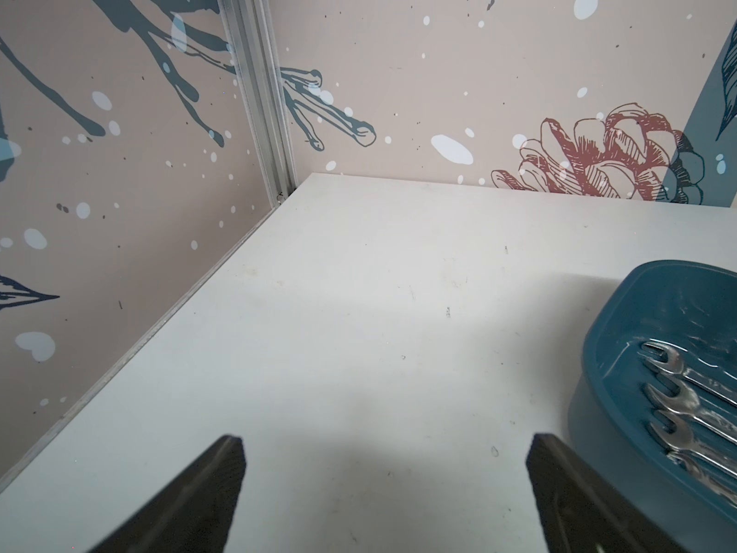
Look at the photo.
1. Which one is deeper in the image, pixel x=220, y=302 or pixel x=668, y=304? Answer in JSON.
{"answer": "pixel x=220, y=302"}
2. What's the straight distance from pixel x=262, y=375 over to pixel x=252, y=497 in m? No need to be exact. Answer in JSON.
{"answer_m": 0.08}
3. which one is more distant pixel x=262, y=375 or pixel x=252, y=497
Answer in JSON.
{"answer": "pixel x=262, y=375"}
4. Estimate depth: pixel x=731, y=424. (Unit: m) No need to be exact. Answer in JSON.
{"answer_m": 0.18}
